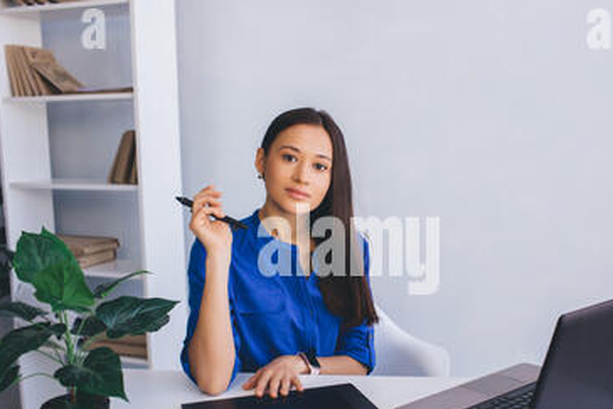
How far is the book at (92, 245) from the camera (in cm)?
275.3
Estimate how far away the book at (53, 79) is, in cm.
262.9
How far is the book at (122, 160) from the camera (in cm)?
256.6
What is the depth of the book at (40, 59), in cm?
261.1
